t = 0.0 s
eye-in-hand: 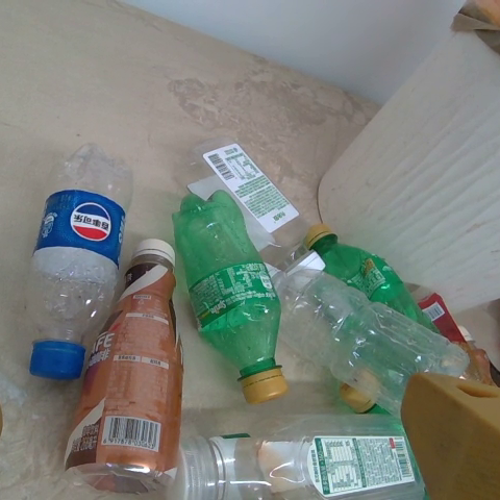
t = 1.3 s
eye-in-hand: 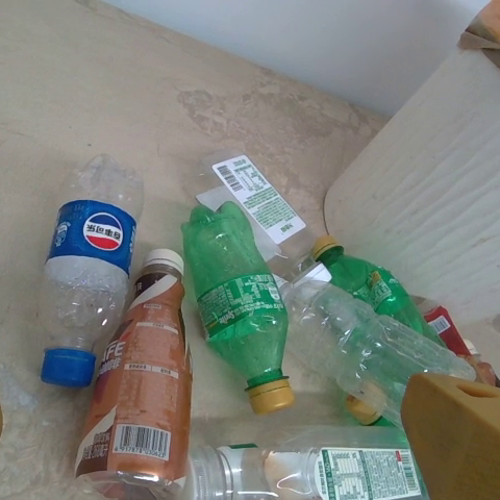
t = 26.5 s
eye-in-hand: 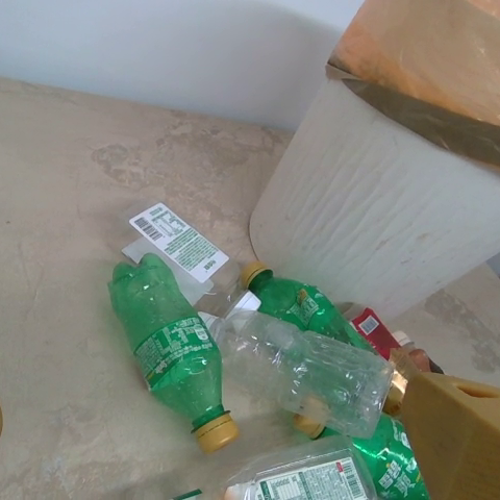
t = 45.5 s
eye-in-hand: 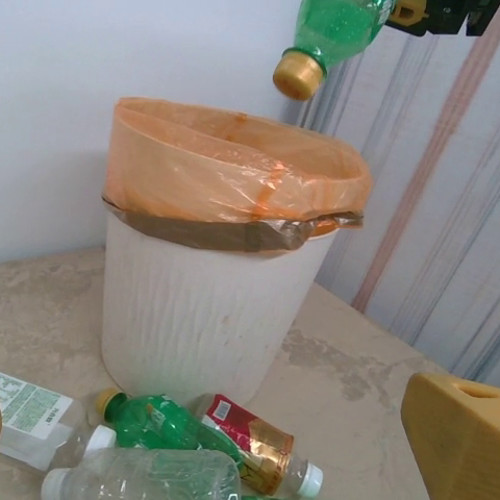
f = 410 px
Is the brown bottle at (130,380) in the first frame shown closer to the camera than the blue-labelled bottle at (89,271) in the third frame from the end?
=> yes
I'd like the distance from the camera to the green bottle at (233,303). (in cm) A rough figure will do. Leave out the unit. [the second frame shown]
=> 28
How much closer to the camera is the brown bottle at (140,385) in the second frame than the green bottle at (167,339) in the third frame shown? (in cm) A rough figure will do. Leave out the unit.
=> 8
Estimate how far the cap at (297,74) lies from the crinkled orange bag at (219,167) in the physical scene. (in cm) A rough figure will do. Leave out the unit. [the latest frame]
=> 11
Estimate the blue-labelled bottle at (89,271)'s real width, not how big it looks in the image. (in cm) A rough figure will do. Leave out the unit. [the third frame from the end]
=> 5
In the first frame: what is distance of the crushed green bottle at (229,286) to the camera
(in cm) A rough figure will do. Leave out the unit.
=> 28
